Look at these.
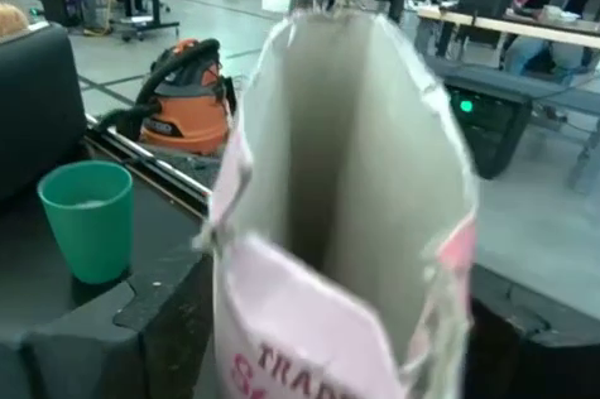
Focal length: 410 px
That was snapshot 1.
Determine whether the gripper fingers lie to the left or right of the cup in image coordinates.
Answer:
right
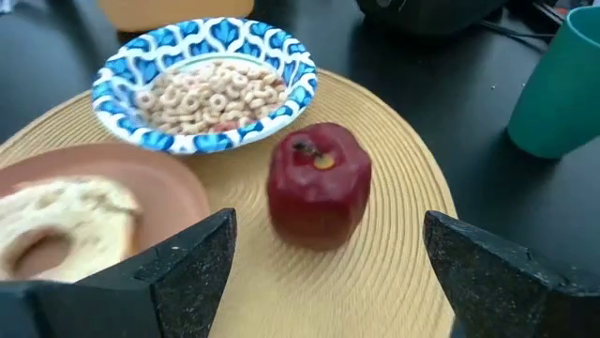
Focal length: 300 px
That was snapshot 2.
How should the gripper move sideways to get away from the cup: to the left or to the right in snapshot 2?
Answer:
left
